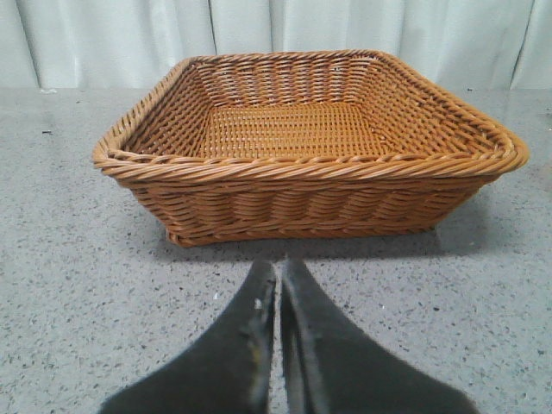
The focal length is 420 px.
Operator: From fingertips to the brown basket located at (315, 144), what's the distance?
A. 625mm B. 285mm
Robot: B. 285mm
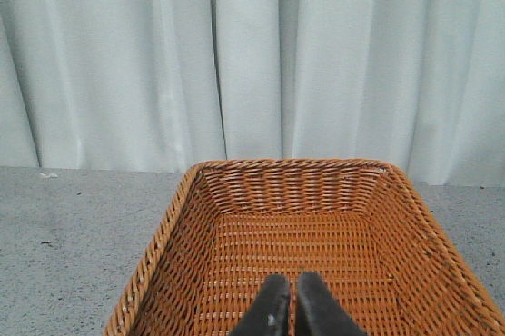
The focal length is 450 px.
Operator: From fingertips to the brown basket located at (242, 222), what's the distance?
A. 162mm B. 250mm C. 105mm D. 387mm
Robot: D. 387mm
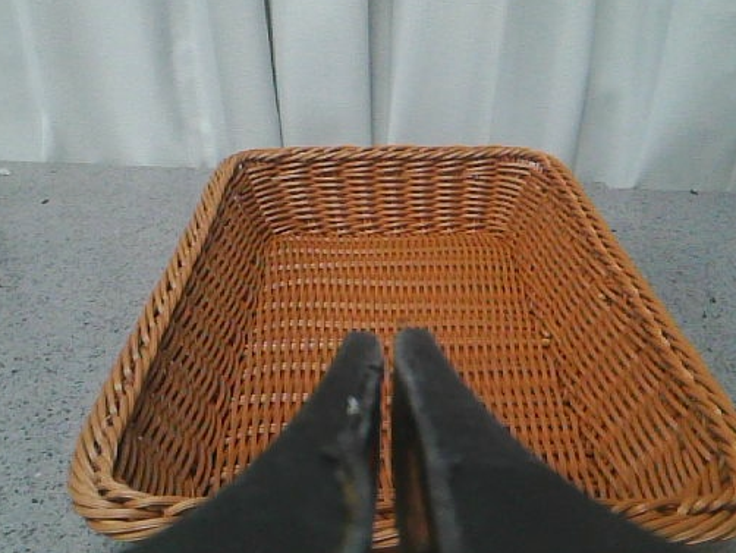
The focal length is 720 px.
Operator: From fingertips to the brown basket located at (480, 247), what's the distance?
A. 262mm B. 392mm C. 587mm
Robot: B. 392mm
